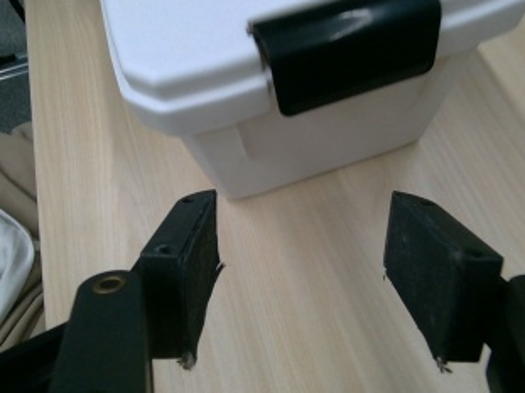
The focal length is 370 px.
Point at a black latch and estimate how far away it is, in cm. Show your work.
Pixel: (351, 44)
Edges: (272, 69), (440, 16)
Size in the image = sqrt((440 - 272)**2 + (69 - 16)**2) = 176 px
True size ~ 6.6 cm
Depth = focal length * true size / size in the image = 370 * 6.6 / 176 = 13.9 cm
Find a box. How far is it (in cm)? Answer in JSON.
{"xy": [235, 58], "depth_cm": 13.4}
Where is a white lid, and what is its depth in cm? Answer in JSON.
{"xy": [191, 71], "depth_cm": 13.4}
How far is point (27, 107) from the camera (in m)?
1.150
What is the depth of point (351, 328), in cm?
22.9
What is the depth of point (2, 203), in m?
0.383
